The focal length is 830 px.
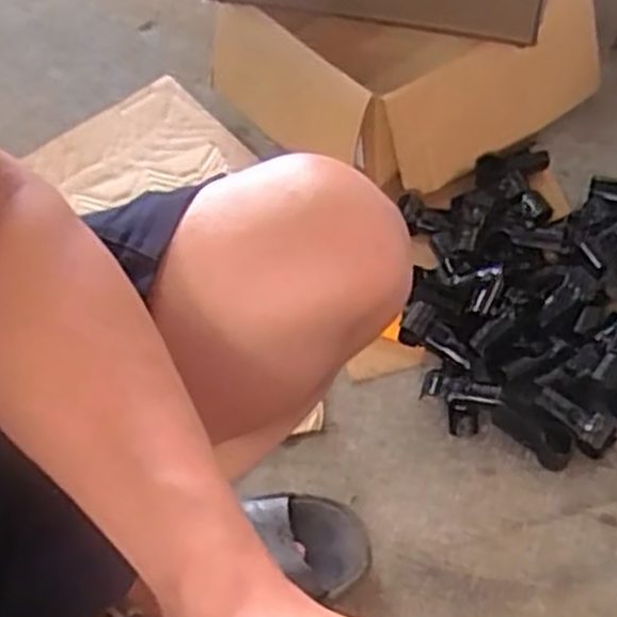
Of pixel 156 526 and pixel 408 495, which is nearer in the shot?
pixel 156 526

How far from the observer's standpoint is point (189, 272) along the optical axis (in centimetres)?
44.0

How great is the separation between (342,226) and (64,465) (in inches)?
7.03

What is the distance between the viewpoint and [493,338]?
81.9cm

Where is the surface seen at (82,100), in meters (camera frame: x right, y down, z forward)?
(-0.300, -0.277, 1.147)

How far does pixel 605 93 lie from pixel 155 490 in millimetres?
881

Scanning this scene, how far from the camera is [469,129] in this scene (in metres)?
0.999

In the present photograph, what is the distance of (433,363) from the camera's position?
2.744 feet

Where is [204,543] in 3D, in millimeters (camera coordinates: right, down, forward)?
(-40, 92, 325)

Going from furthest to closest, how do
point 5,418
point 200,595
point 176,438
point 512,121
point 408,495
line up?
1. point 512,121
2. point 408,495
3. point 5,418
4. point 176,438
5. point 200,595

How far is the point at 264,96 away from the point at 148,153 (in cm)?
16.0

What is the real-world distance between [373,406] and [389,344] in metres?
0.072

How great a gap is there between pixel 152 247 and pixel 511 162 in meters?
0.590

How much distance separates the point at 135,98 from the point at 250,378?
766 mm

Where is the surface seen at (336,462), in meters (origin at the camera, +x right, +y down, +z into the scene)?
(0.028, 0.149, 0.794)

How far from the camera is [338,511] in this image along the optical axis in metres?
0.760

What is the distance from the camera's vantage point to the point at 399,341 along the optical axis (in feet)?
2.798

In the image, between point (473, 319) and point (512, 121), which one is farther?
point (512, 121)

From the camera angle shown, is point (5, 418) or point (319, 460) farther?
point (319, 460)

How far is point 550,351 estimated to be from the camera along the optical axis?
810 millimetres

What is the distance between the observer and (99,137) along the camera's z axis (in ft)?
3.524

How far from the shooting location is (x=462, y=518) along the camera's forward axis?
0.751 metres

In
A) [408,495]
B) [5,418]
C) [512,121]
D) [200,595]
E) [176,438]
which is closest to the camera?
[200,595]
